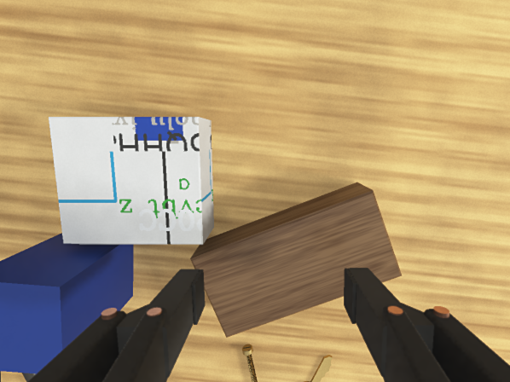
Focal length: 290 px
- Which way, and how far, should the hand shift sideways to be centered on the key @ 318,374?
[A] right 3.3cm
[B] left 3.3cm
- [A] right 3.3cm
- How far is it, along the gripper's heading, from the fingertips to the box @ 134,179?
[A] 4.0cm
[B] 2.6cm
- [B] 2.6cm
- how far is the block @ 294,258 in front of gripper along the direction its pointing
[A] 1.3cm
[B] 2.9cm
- [B] 2.9cm
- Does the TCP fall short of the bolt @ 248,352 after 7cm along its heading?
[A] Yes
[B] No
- [B] No
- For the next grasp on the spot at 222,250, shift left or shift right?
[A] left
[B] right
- [A] left
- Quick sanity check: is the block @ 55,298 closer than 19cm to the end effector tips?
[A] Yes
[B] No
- [A] Yes
